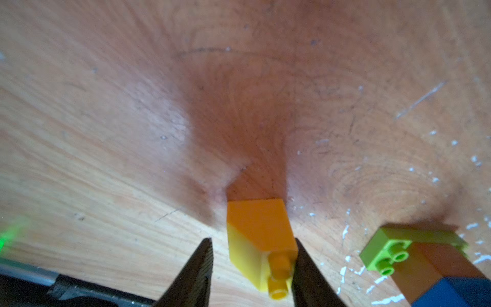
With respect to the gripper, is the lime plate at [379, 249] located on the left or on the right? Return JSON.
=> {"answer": "right"}
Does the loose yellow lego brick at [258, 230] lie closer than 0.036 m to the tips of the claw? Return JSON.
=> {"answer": true}
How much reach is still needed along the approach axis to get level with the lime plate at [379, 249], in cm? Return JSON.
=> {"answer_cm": 1.2}
